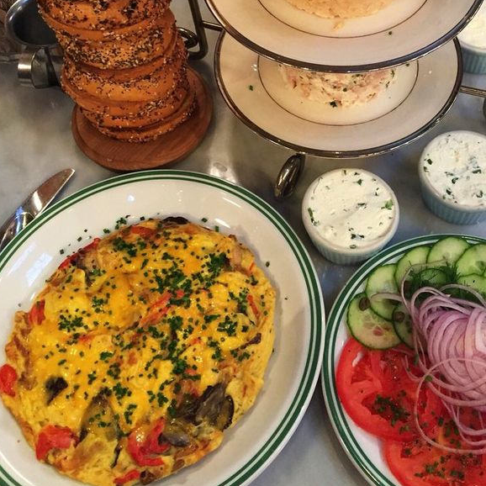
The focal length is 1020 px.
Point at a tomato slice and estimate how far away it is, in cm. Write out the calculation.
Position in the image: (377, 391)
Edges: (347, 341), (406, 441)
Apparent size = √((406 − 347)² + (441 − 341)²) = 116 px
Physical size ≈ 9.0 cm
Depth = focal length × physical size / apparent size = 1020 × 9.0 / 116 = 79.1 cm
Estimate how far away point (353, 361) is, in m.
0.817
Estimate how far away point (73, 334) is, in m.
0.813
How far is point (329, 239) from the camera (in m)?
0.868
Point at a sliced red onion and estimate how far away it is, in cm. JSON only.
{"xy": [473, 366], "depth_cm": 77.8}
